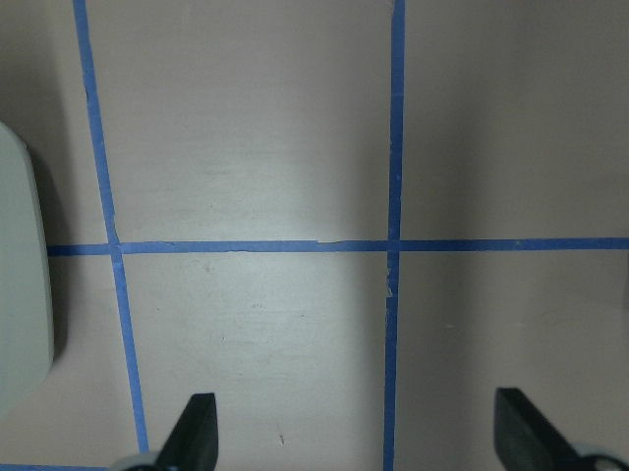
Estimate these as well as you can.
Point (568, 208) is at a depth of 36.8 cm.
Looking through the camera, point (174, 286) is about 40.5 cm away.
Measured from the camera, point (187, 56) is 35.4 cm away.
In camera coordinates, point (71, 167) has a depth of 38.2 cm.
